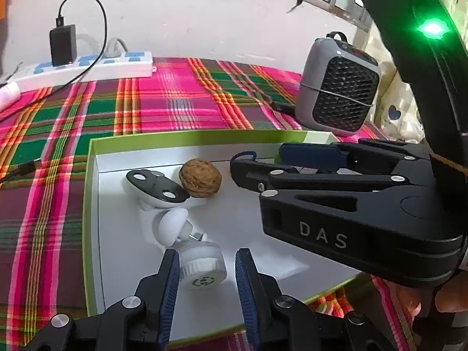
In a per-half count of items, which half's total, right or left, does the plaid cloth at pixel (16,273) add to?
Left

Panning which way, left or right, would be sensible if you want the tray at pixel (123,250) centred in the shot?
Left

